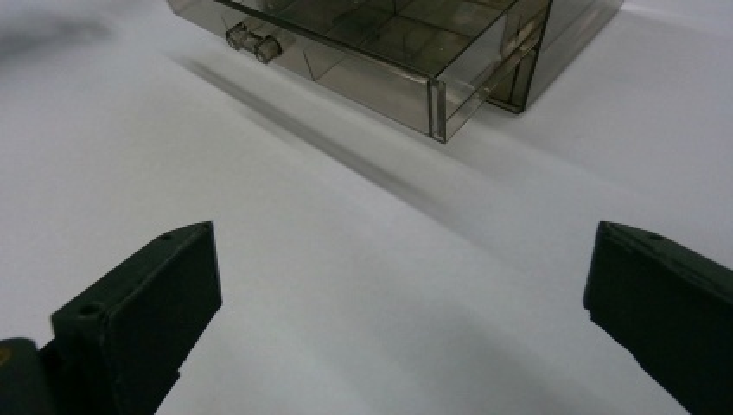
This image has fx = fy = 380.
Question: Which is the more distant of the small two-lobed handle at (253,42) and point (588,325)?
Answer: The small two-lobed handle at (253,42)

Question: What depth does the camera see point (555,267) at?
Answer: Approximately 14.7 cm

Question: Along the viewing direction, how far away is point (557,144)?
Answer: Approximately 18.6 cm

Question: Where along the depth axis is point (360,248), counting from the camera?
Answer: Approximately 16.3 cm

Question: For this photo, is point (42,215) or point (479,384) closer to the camera?
Answer: Point (479,384)

Question: Please tell me the depth of point (312,18) as seen from the camera.
Answer: Approximately 27.0 cm

Question: How much is the distance from point (42,215) to the small two-lobed handle at (253,42)?
Answer: Approximately 14.7 cm

